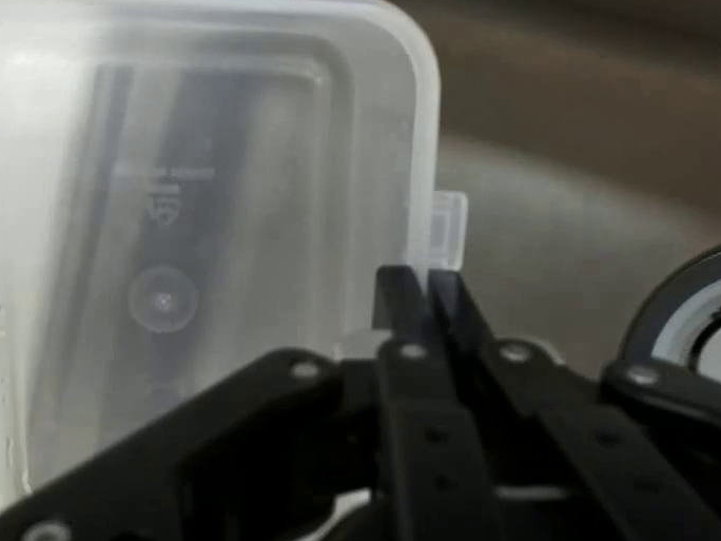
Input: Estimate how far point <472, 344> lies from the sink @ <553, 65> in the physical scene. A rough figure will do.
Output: 37 cm.
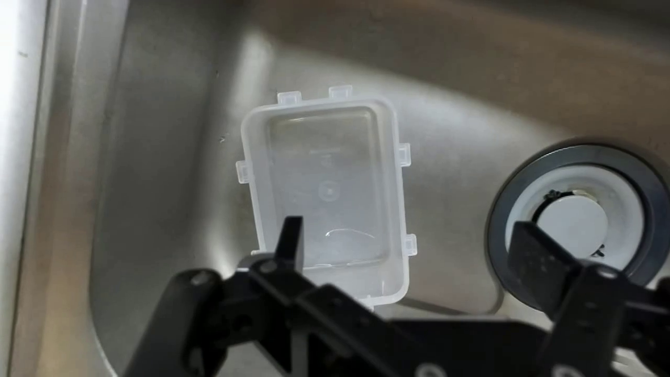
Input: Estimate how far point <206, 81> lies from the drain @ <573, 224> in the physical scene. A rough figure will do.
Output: 40 cm.
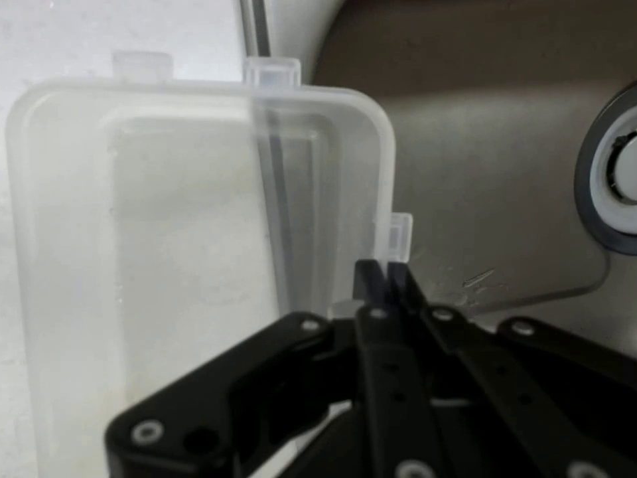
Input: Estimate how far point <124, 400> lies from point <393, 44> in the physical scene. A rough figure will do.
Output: 35 cm.
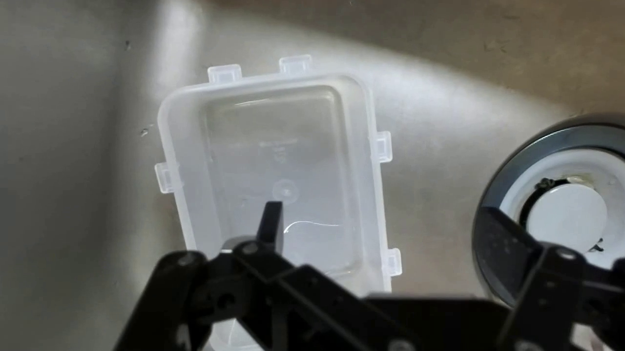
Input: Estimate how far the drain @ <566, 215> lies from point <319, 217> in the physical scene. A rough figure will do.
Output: 23 cm.
